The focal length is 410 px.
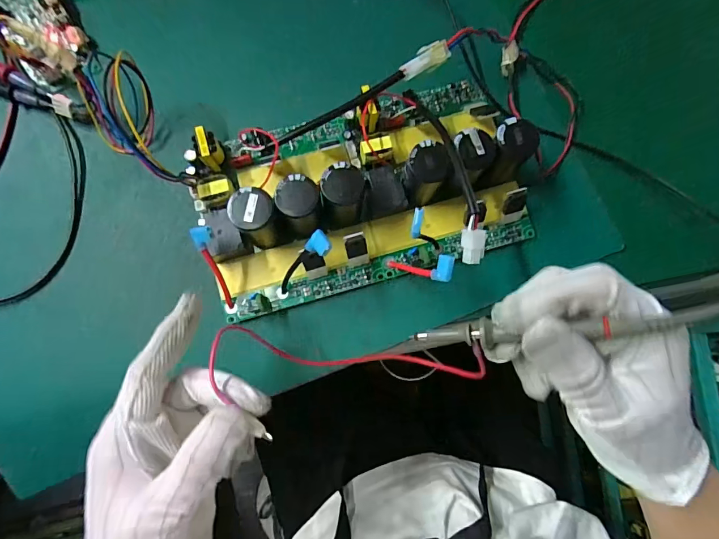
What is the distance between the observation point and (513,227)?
320mm

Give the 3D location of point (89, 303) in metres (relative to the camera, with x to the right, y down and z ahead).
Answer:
(-0.203, 0.026, 0.311)

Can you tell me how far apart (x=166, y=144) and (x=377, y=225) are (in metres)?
0.178

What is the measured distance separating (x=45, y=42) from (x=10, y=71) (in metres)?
0.064

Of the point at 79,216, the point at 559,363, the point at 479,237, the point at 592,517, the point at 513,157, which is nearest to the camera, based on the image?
the point at 559,363

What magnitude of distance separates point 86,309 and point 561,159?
15.21 inches

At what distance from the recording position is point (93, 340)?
0.312 metres

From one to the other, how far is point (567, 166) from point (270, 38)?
295 mm

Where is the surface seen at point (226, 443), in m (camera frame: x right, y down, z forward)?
(-0.064, 0.084, 0.200)

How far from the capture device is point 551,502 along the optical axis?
0.397 metres

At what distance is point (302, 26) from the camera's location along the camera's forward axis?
0.403 m

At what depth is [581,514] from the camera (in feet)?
1.245

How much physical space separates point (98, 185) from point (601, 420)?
1.188ft

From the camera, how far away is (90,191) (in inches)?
12.48

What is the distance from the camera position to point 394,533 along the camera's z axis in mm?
384

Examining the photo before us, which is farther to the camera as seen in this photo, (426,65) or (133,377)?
(426,65)

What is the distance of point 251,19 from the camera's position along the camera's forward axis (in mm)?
389

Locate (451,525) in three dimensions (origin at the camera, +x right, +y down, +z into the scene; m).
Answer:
(0.084, 0.232, 0.374)

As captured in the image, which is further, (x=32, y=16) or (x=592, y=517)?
(x=592, y=517)

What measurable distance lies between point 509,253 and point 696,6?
41.9cm

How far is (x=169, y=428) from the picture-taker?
21.8 cm

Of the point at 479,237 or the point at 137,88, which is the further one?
the point at 137,88

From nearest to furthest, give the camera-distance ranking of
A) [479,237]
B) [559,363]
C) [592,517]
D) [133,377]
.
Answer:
[559,363], [133,377], [479,237], [592,517]
